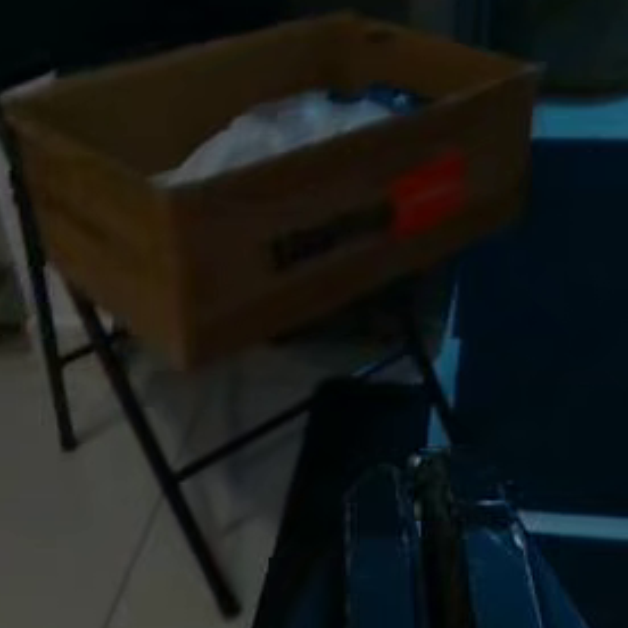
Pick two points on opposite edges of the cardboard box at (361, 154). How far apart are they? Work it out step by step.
Actual size ≈ 49.9 cm
Edge pixels: (46, 245), (532, 106)
Size in pixels = √((532 - 46)² + (245 - 106)²) = 505 px
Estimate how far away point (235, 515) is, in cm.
122.0
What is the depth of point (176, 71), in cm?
100.1
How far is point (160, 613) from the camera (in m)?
1.107
